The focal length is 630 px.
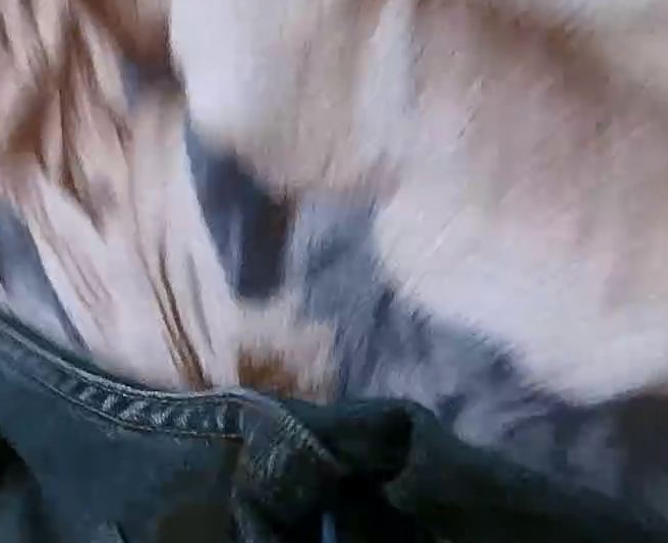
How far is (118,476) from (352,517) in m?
0.085

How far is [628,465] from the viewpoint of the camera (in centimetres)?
8.1

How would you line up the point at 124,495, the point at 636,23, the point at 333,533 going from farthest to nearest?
the point at 124,495
the point at 333,533
the point at 636,23

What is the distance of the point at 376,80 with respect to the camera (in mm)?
89

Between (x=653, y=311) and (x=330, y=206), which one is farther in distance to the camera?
(x=330, y=206)

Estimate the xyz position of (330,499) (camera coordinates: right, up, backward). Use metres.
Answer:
(0.000, -0.037, -0.096)

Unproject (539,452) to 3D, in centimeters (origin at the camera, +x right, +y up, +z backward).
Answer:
(3.2, -2.7, -8.9)

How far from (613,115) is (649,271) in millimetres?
20

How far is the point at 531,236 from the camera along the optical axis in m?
0.082

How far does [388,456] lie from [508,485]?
0.020m

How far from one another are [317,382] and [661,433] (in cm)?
6.2

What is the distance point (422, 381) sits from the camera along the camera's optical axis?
0.099 metres

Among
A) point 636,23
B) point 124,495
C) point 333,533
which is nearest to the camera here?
point 636,23

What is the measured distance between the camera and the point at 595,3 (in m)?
0.067

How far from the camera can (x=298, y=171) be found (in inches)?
4.00

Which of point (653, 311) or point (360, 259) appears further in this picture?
point (360, 259)

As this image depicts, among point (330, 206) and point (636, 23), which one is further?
point (330, 206)

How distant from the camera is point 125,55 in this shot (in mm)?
120

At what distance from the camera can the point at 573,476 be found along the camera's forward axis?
0.283 feet

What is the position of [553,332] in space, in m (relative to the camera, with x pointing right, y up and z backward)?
(0.031, -0.008, -0.084)

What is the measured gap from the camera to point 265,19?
97 mm

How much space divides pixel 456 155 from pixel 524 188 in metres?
0.011

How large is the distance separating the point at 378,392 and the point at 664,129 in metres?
0.063
